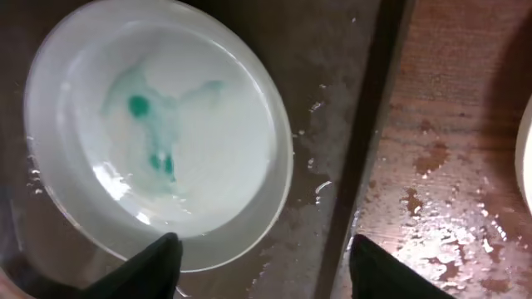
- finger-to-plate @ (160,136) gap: 5 in
